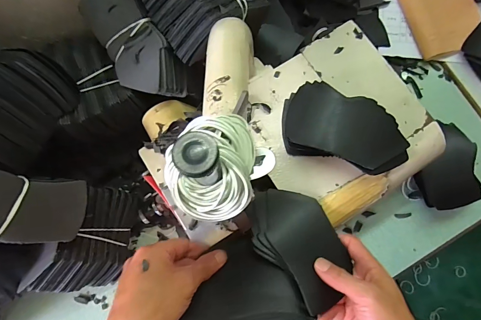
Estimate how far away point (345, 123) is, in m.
0.344
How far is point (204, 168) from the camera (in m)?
0.171
